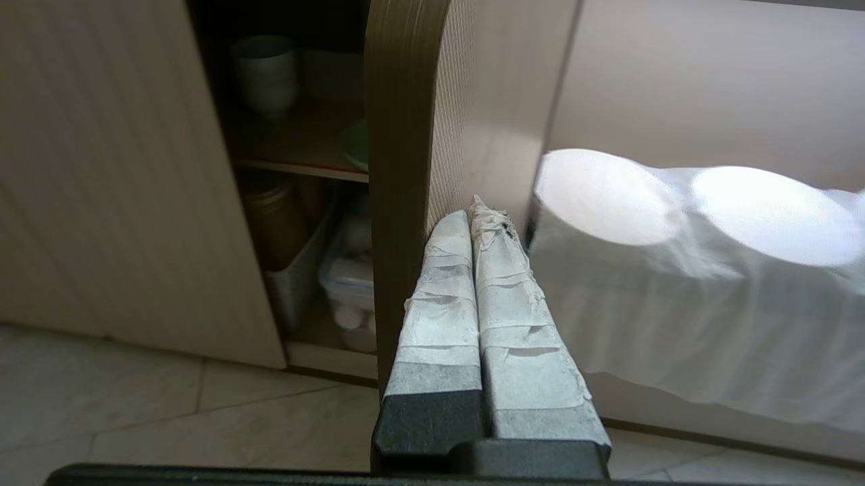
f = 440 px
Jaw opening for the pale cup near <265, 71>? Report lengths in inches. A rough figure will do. 4 inches
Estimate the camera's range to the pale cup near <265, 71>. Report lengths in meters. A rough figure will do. 0.74 meters
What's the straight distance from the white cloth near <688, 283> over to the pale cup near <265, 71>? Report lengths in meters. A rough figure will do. 0.76 meters
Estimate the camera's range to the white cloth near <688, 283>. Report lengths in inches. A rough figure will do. 25 inches
